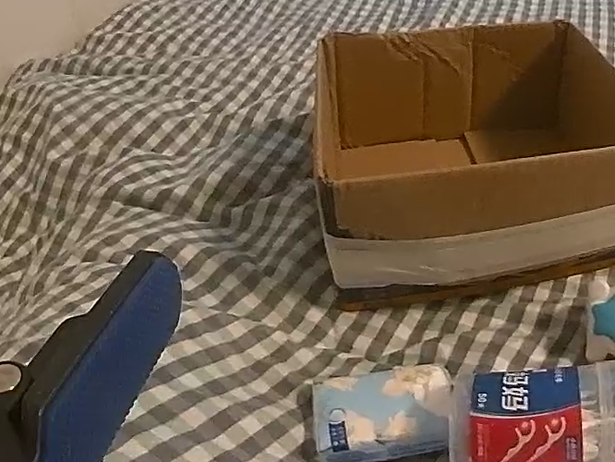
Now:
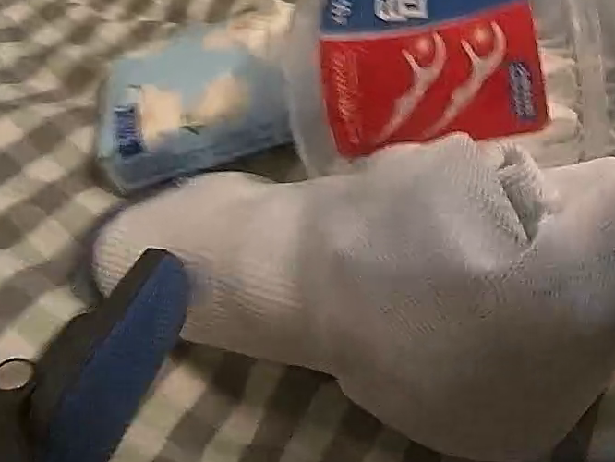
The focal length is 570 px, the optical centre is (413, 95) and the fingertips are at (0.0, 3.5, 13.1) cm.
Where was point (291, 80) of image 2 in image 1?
[452, 434]
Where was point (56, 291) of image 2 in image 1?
out of view
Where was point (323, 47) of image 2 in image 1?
[471, 419]
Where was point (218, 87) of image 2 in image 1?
[396, 420]
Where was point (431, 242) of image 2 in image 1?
out of view
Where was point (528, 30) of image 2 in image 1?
[579, 420]
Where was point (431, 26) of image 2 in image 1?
[530, 415]
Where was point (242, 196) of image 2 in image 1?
out of view
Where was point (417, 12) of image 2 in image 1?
[523, 406]
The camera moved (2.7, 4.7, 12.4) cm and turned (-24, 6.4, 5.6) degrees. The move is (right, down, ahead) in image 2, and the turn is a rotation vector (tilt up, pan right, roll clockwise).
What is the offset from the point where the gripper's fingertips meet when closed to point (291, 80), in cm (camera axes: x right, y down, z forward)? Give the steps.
Match in image 1: (452, 434)
Lens distortion: too large to triangulate
Depth: about 12.4 cm
Right of the camera = (x - centre x) * depth / focal length = (291 - 413) * 12.4 / 570 = -2.7 cm
Down from the camera = (y - centre y) * depth / focal length = (80 - 95) * 12.4 / 570 = -0.3 cm
From the fingertips = (right, down, depth) - fingertips = (-2.7, -0.3, 12.4) - (0.0, 3.5, 13.1) = (-2.7, -3.8, -0.7) cm
Between the fingers? no
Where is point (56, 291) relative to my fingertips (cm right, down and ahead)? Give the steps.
Match in image 1: out of view, so can't triangulate
Depth: about 11.3 cm
Right of the camera: about -8.7 cm
Down from the camera: about 4.8 cm
From the fingertips = (right, down, depth) - fingertips = (-8.7, 4.8, 11.3) - (0.0, 3.5, 13.1) = (-8.7, 1.3, -1.8) cm
Between the fingers? no
